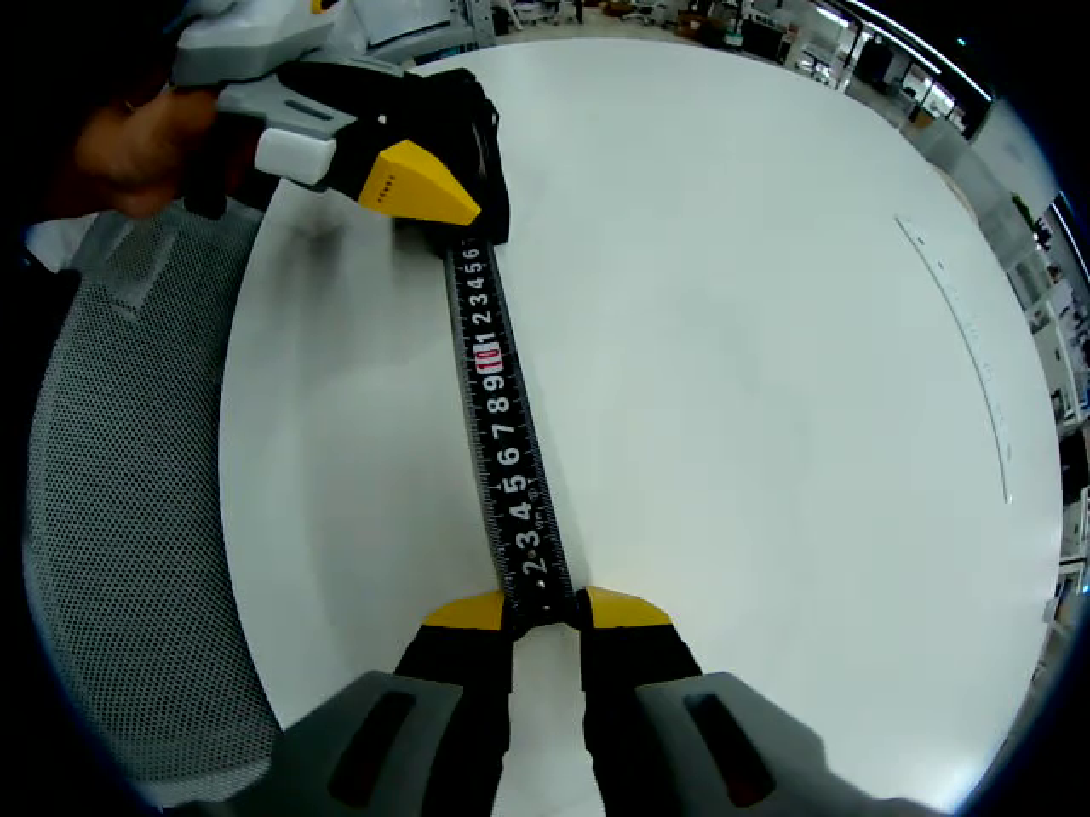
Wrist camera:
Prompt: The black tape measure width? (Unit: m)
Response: 0.023 metres

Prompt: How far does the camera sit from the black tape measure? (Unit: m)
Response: 0.119 metres

